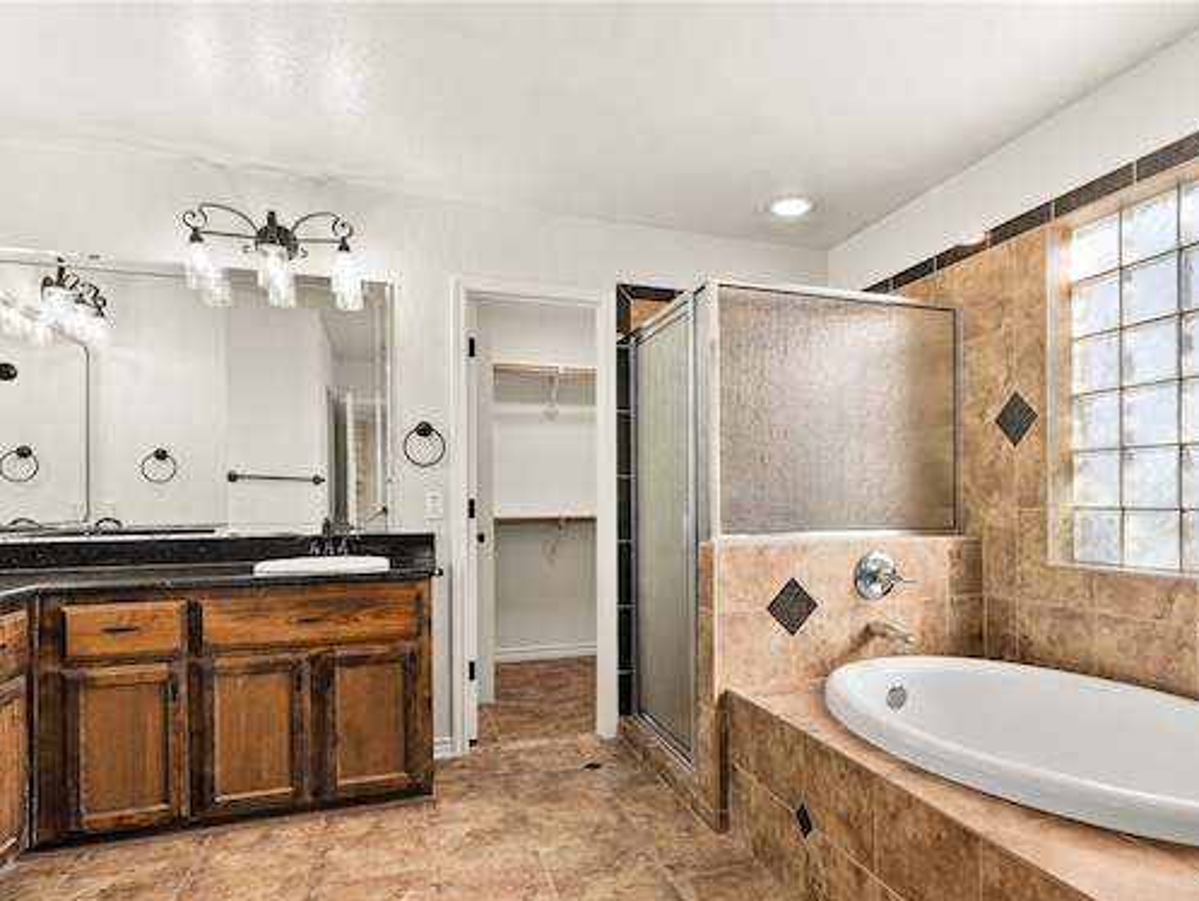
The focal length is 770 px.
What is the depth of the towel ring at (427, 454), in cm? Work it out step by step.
Endpoints: (425, 420), (425, 469)
Actual size: about 20.4 cm
Apparent size = 469 - 420 = 49 px
Distance = focal length * actual size / apparent size = 770 * 20.4 / 49 = 320.6 cm
